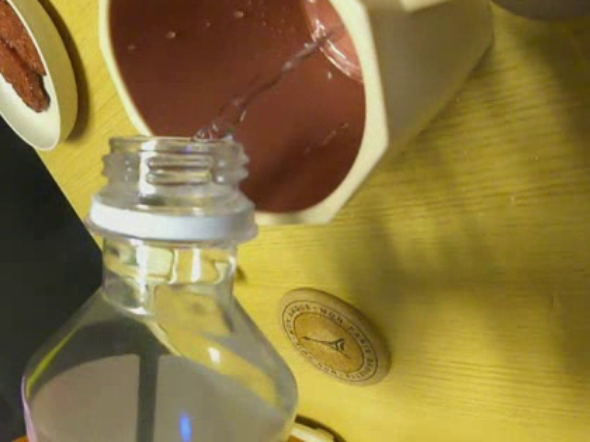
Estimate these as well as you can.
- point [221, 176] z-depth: 8.8 centimeters
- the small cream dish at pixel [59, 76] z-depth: 32.5 centimeters
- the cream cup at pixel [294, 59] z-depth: 17.9 centimeters
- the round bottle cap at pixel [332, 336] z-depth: 34.1 centimeters
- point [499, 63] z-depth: 16.5 centimeters
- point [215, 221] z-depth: 8.4 centimeters
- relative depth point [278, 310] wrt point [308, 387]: -6.1 centimeters
